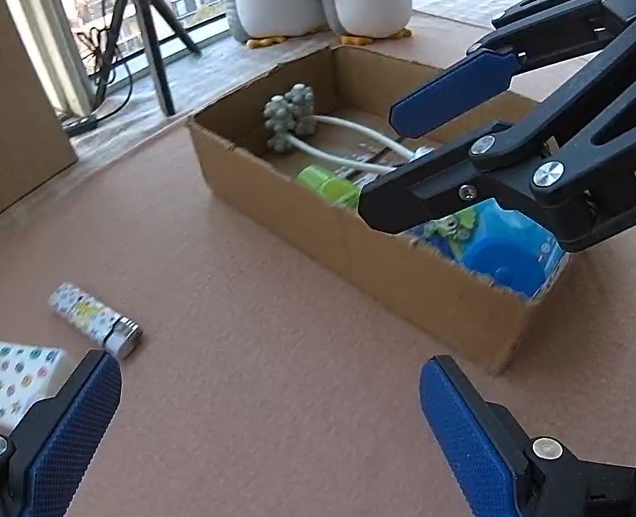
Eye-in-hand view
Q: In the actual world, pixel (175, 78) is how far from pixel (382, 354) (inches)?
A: 18.4 in
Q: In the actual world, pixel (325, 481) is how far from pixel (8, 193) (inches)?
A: 15.6 in
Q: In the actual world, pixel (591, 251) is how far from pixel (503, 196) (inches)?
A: 8.0 in
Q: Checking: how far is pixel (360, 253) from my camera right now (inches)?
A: 9.0 in
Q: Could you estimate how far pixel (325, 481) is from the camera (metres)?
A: 0.183 m
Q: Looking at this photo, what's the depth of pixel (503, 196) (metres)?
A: 0.108 m
